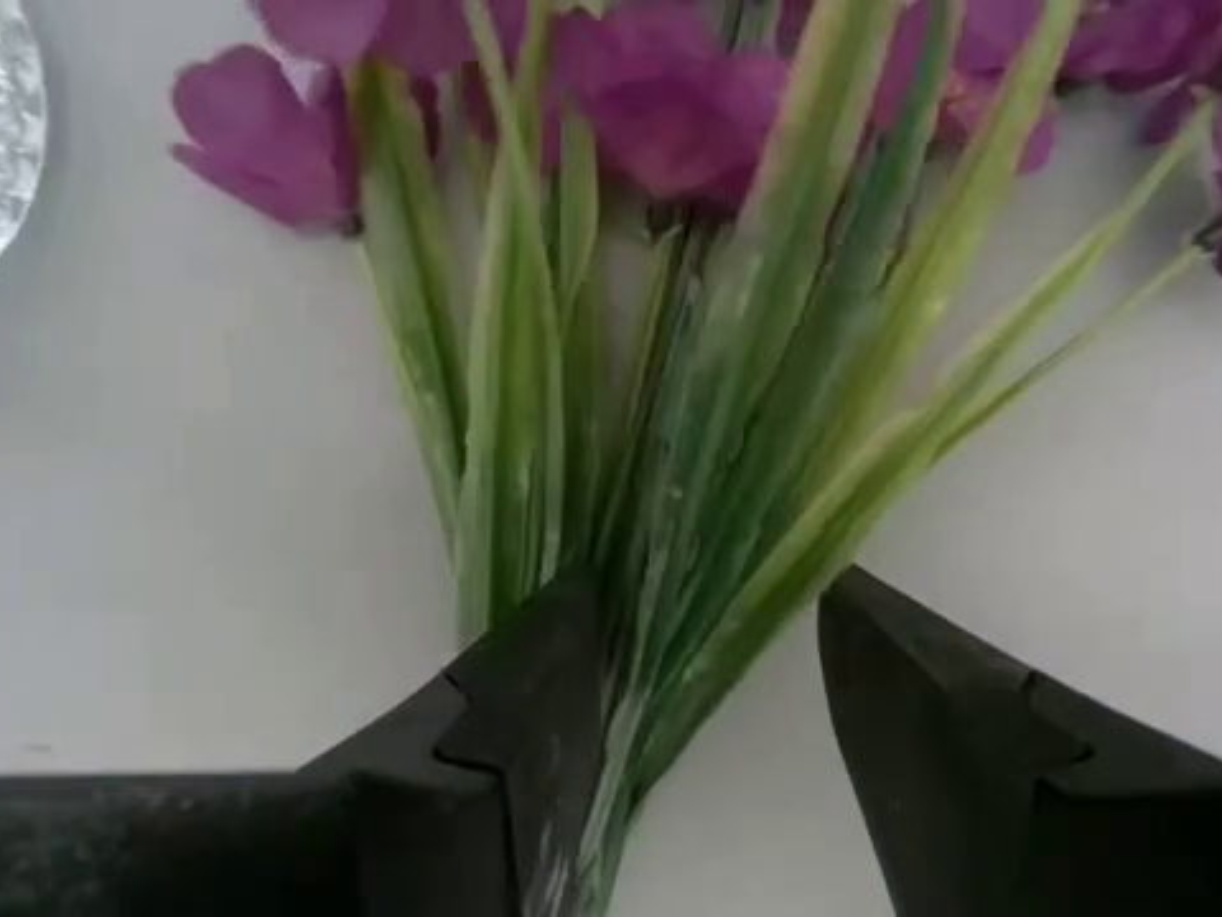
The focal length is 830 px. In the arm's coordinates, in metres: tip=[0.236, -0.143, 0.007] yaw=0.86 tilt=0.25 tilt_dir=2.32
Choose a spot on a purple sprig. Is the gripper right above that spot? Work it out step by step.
Purple sprig: pixel (673, 383)
Going straight down, the gripper lands at: (708, 593)
Gap right in the image ≈ -0.005 m
Gap up in the image ≈ 0.029 m
Image right, in the arm's axes = (cos(yaw), sin(yaw)) = (cos(0.86), sin(0.86)) = (0.652, 0.758)
Image up, in the arm's axes = (-sin(yaw), cos(yaw)) = (-0.758, 0.652)
Move = gap right × image right + gap up × image up = -0.005 × (0.652, 0.758) + 0.029 × (-0.758, 0.652) = (-0.025, 0.015) m
Target = tip + move = (0.236, -0.143) + (-0.025, 0.015) = (0.211, -0.128) m
Length of the move = √((-0.025)² + 0.015²) = 0.029 m
Lined up (within 0.02 m)? 0.029 ≥ 0.02, so no
